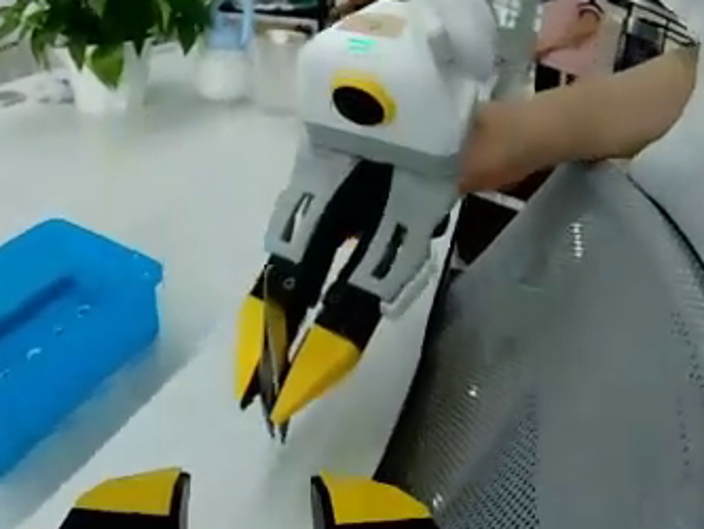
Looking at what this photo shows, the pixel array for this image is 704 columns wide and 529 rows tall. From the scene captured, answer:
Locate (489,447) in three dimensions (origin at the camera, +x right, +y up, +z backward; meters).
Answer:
(0.082, -0.102, -0.232)

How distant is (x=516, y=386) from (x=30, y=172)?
22.37 inches

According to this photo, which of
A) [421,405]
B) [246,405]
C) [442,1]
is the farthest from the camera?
[421,405]

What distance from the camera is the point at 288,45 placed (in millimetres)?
624

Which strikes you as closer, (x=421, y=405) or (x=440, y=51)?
(x=440, y=51)

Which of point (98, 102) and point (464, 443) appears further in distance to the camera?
point (98, 102)

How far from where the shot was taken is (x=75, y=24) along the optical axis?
19.40 inches

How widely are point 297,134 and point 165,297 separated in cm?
40.1

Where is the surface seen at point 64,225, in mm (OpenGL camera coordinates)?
(-209, 29, -278)

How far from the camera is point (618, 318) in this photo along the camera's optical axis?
0.21 meters

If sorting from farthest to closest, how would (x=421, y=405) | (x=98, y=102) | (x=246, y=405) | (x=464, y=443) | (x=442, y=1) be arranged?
(x=98, y=102) > (x=421, y=405) > (x=464, y=443) > (x=246, y=405) > (x=442, y=1)

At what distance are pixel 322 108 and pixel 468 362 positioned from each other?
0.664 ft

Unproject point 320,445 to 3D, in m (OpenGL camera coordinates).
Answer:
(-0.015, -0.102, -0.238)

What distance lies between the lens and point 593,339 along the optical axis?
21.6 centimetres

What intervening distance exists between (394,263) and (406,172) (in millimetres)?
44

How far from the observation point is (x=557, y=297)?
0.860 ft

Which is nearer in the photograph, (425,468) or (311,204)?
(311,204)

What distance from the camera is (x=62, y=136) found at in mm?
548

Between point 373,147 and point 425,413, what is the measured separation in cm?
19.3

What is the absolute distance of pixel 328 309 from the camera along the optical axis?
192 mm

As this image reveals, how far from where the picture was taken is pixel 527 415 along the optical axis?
227mm

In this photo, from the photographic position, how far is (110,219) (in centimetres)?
39.0

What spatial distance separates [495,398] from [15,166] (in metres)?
0.60
